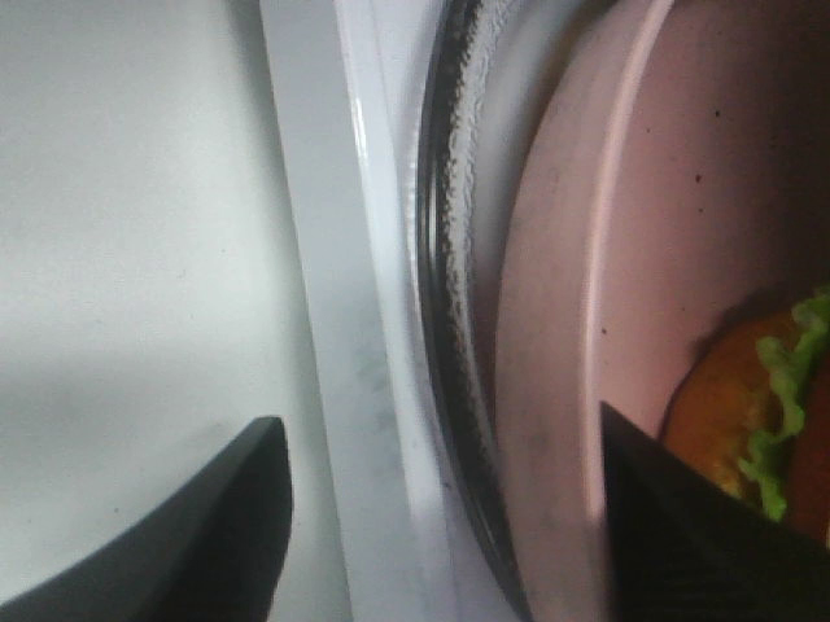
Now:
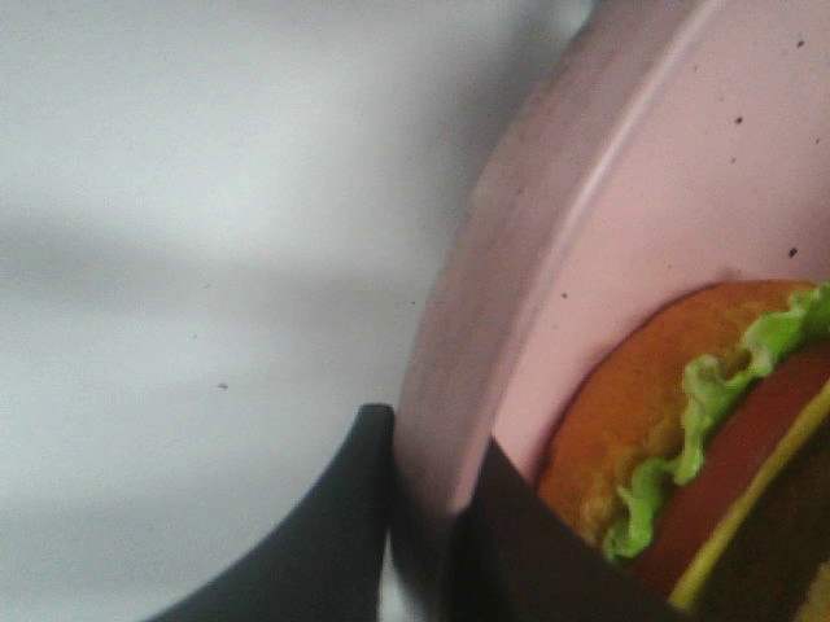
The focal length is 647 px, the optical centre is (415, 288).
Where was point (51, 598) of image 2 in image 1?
out of view
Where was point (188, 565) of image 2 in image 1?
out of view
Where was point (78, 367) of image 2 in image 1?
out of view
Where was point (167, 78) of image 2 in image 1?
out of view
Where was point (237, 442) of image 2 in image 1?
out of view
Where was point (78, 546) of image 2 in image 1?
out of view
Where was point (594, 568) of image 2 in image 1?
on the gripper
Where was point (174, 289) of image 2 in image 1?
out of view
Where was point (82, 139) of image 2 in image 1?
out of view
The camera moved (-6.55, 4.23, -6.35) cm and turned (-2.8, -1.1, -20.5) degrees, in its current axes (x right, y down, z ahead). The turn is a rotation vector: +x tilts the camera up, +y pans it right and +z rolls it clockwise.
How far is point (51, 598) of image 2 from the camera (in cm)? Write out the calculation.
Match in image 1: out of view, so can't triangulate
Depth ≈ 16.3 cm
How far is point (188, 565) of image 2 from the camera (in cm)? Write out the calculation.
Match in image 1: out of view, so can't triangulate
Depth ≈ 18.3 cm
